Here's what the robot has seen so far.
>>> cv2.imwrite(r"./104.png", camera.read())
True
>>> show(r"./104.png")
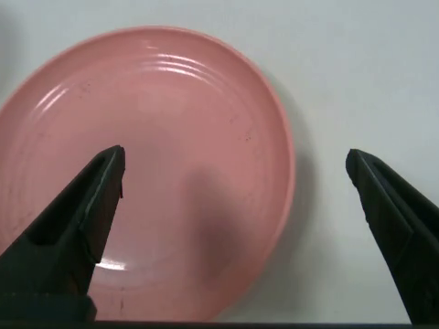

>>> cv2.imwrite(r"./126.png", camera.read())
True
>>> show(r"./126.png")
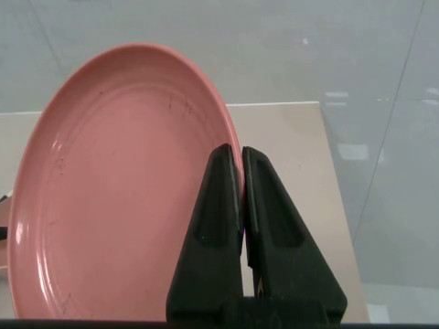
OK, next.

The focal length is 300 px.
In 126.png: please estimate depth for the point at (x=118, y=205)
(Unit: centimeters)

Around 17.1cm

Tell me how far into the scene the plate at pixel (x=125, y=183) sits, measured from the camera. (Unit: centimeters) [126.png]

Around 17.2cm

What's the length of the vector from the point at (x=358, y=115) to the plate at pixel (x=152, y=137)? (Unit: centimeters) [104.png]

Around 13.9cm

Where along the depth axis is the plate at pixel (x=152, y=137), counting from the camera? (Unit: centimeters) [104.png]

Around 20.8cm

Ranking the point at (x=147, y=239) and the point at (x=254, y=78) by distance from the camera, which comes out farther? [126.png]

The point at (x=254, y=78)

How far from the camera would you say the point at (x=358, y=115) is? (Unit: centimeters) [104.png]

Around 20.1cm

